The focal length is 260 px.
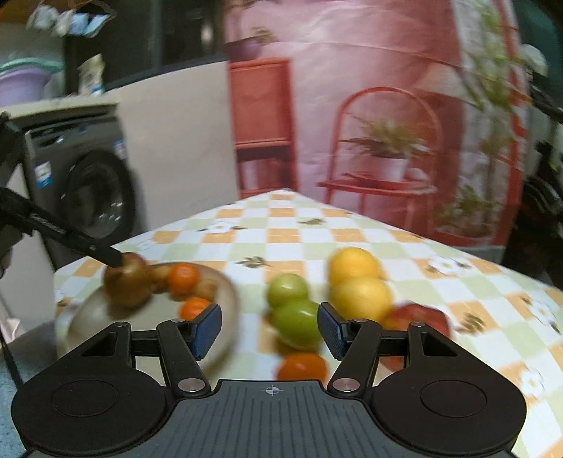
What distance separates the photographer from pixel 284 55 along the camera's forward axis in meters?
0.680

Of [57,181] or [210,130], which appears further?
[210,130]

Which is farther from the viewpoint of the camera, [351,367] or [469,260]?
[469,260]

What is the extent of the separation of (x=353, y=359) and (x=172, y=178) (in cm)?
132.2

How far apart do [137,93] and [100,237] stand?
2.407 ft

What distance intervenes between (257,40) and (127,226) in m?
0.987

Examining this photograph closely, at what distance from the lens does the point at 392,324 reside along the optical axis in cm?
18.2

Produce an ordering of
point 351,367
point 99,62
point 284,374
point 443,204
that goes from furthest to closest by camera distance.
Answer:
point 99,62 → point 443,204 → point 284,374 → point 351,367

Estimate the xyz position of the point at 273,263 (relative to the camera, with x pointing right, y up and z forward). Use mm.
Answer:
(6, -24, 369)

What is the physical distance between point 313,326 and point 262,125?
0.751m

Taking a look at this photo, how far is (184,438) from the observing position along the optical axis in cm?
3.9

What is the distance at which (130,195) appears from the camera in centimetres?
114.5

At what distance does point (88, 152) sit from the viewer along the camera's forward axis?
0.847 meters

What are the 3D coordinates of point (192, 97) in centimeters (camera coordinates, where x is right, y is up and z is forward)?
(-35.8, 68.7, 104.0)

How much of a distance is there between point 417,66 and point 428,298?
32.63 inches

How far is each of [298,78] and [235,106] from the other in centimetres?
22.7

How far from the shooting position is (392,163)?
0.818 meters

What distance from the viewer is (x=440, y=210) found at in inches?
34.20

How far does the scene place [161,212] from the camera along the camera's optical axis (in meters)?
1.323

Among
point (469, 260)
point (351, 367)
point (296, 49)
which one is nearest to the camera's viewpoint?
point (351, 367)

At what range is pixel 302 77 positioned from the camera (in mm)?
712

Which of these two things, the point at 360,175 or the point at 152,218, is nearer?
the point at 360,175

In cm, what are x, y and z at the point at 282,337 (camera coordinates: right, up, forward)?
(1.1, -7.9, 22.0)
